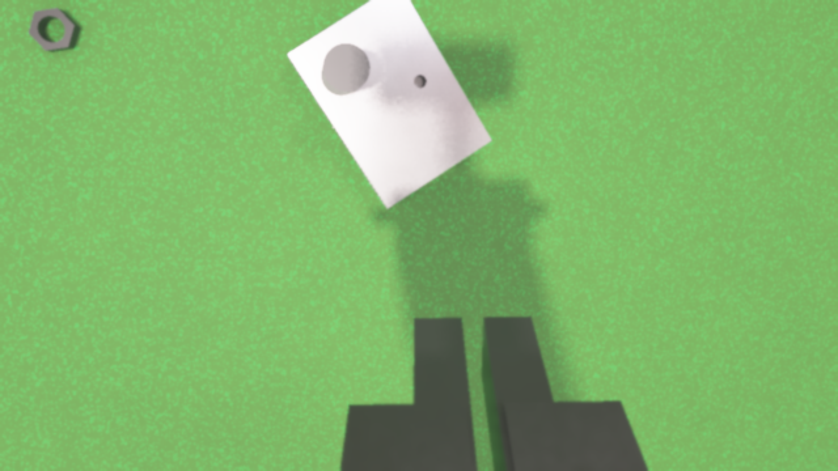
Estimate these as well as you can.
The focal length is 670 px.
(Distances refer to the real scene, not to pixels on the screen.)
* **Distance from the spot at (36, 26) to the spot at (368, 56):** 16.7 centimetres
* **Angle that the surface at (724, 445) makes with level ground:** 0 deg
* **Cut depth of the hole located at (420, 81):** 1.3 centimetres
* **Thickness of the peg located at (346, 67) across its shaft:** 2.0 centimetres
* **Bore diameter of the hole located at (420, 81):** 0.7 centimetres
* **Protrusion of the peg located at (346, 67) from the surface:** 5.8 centimetres
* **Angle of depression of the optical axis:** 77 deg
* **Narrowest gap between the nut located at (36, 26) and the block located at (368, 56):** 10.7 centimetres
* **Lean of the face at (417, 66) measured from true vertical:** 90 deg
